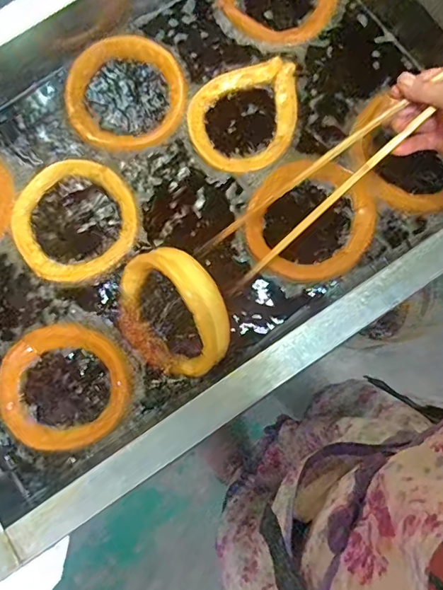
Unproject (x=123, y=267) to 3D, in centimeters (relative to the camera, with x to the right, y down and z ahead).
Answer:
(-12.8, -3.6, 60.9)

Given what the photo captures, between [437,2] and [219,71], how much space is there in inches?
11.04

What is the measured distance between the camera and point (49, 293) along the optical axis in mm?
607

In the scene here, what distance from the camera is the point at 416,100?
0.450 m

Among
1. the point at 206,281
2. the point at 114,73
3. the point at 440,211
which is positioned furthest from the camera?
the point at 114,73

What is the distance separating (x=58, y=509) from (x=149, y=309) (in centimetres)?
24.8

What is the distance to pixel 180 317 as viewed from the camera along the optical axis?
1.953ft

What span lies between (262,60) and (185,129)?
15.5cm

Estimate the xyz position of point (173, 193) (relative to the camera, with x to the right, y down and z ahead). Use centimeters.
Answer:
(-6.4, -13.7, 62.9)

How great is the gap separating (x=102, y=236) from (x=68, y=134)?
6.14 inches

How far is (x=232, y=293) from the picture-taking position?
594 mm

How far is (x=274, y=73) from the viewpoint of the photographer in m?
0.654

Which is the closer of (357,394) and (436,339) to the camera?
(357,394)

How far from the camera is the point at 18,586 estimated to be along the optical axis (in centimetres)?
89.2

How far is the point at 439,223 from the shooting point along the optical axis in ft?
1.954

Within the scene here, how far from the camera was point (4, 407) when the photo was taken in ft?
1.923

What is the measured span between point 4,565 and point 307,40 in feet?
2.455

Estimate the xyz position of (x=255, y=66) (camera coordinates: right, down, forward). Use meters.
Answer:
(0.047, -0.322, 0.659)

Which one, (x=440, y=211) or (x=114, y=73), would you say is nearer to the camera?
(x=440, y=211)

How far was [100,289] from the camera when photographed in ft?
1.981

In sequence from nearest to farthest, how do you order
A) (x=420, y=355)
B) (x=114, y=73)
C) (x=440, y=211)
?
(x=440, y=211), (x=114, y=73), (x=420, y=355)

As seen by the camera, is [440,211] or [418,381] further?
[418,381]

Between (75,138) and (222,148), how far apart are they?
0.204m
